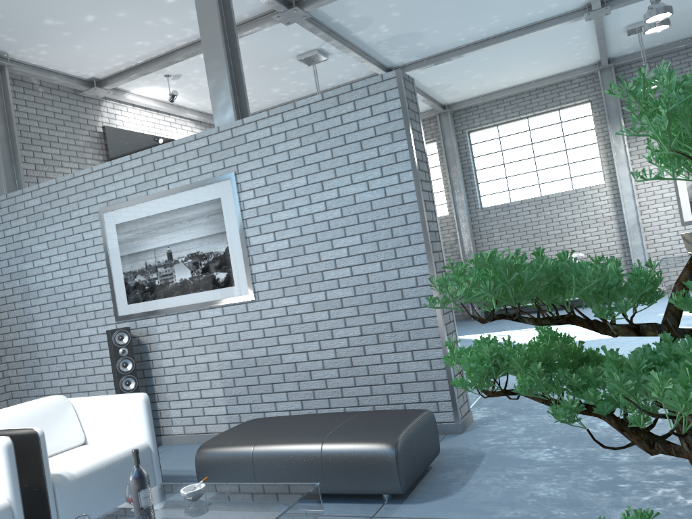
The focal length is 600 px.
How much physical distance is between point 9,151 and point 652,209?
9351 millimetres

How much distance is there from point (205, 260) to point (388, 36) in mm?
4098

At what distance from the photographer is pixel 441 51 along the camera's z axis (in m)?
8.24

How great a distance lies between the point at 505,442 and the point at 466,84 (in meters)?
7.56

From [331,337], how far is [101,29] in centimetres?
403

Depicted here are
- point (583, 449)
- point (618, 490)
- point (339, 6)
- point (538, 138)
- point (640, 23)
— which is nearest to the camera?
point (618, 490)

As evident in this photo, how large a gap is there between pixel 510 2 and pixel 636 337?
13.3 ft

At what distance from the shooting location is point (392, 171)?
4135mm

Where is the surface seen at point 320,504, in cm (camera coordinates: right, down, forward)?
(-11, 106, 259)

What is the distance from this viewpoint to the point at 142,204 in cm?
510

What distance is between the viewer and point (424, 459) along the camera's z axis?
3.22 meters

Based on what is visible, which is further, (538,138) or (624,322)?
(538,138)

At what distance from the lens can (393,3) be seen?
6504mm

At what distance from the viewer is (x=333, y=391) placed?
174 inches

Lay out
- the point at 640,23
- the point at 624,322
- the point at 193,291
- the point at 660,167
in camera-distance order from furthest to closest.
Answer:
the point at 640,23
the point at 624,322
the point at 193,291
the point at 660,167

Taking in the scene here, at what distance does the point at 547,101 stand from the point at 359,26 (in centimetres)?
498

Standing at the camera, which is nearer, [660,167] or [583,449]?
[660,167]

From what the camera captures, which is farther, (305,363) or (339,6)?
(339,6)

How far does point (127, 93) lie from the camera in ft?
25.5

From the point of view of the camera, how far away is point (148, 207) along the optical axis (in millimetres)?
5069

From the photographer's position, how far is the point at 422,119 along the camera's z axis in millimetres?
11568

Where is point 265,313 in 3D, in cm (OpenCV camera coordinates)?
(-62, 42, 463)

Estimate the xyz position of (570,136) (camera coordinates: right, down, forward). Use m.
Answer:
(3.99, -2.19, 10.63)
